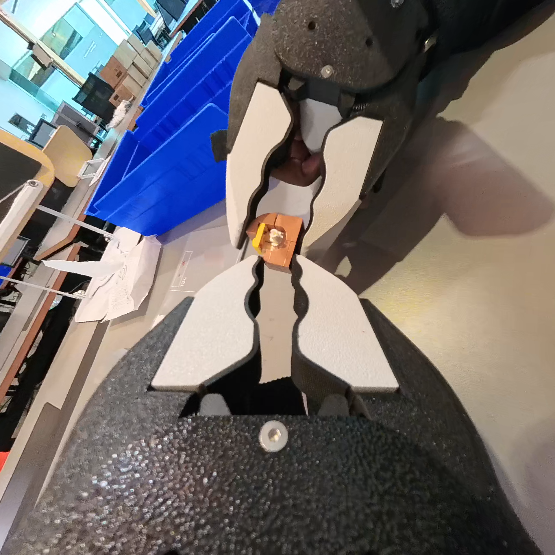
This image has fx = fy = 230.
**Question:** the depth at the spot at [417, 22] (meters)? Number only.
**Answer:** 0.112

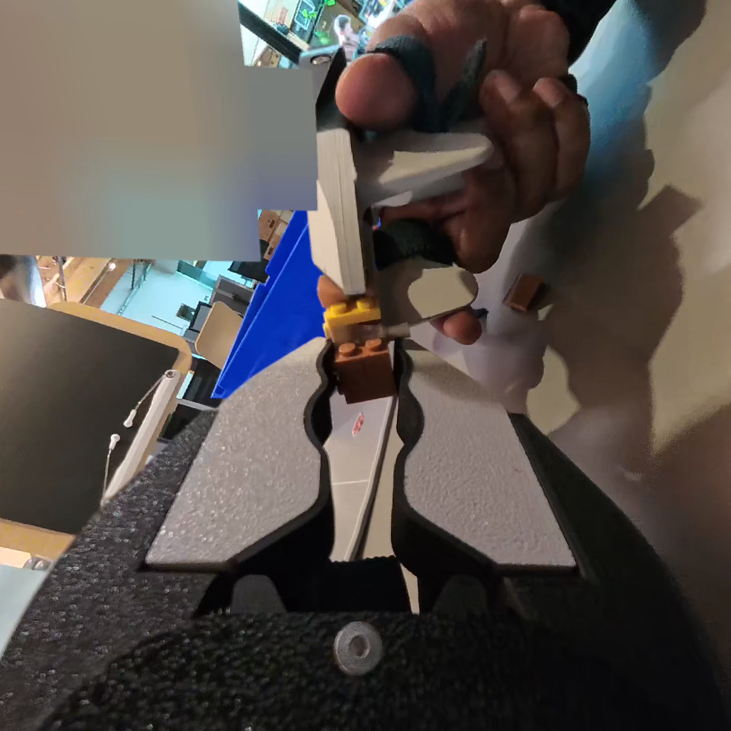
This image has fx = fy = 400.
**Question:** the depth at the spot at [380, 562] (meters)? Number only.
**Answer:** 0.130

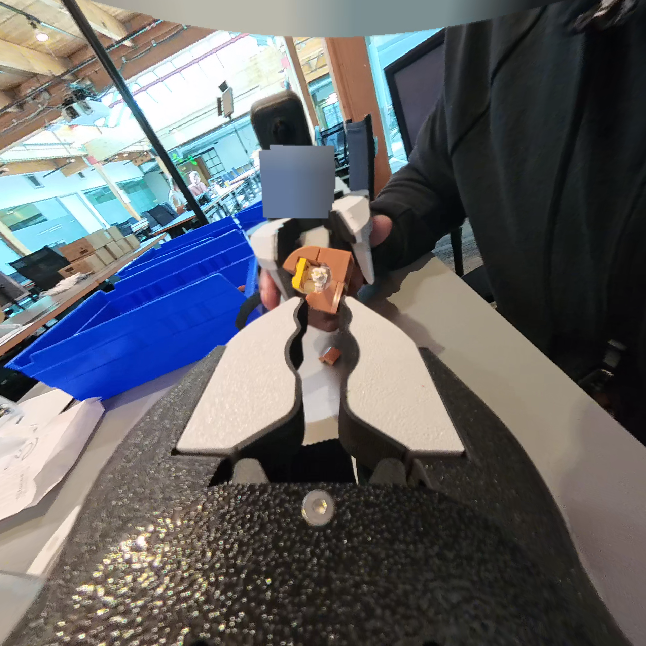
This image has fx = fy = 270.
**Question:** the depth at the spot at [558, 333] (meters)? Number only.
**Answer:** 0.213

